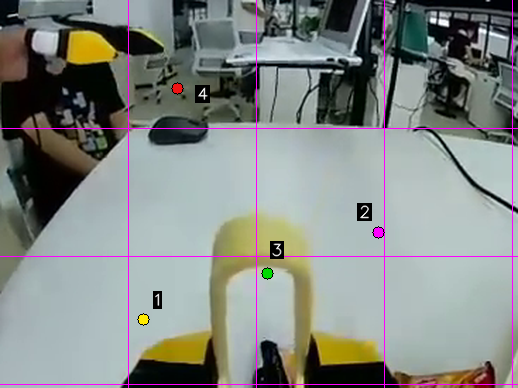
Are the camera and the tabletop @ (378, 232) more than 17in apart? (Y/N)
N.
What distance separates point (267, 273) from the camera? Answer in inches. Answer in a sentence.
The distance from the camera to point (267, 273) comes out to 9.1in.
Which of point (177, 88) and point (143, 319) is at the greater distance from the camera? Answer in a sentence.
Ranking point (177, 88) and point (143, 319) by depth, the farther comes out as point (177, 88).
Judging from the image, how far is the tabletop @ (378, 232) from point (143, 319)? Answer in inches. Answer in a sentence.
The distance of the tabletop @ (378, 232) from point (143, 319) is about 8.8in.
